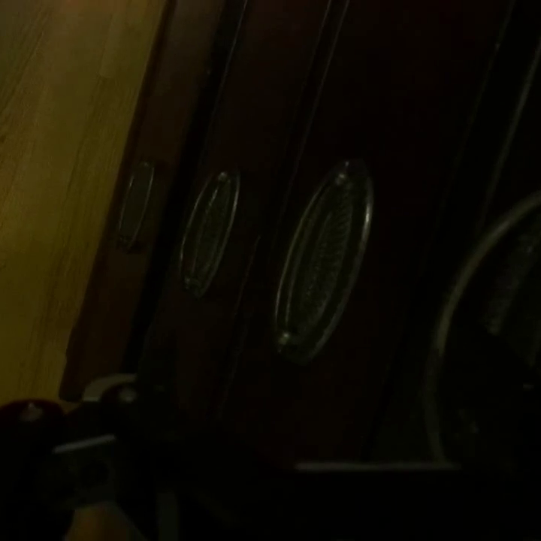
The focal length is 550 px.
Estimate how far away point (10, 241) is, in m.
0.799
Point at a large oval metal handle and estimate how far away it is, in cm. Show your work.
Location: (325, 254)
Opposite edges: (287, 358), (360, 161)
Size in pixels = √((360 - 287)² + (358 - 161)²) = 210 px
Physical size ≈ 10.3 cm
Distance from the camera = focal length · physical size / size in pixels = 550 · 10.3 / 210 = 27.0 cm
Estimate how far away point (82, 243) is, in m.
0.835
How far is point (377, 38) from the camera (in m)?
0.279
